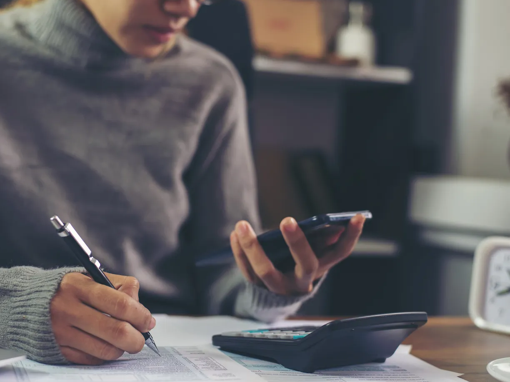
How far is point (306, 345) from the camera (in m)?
0.496
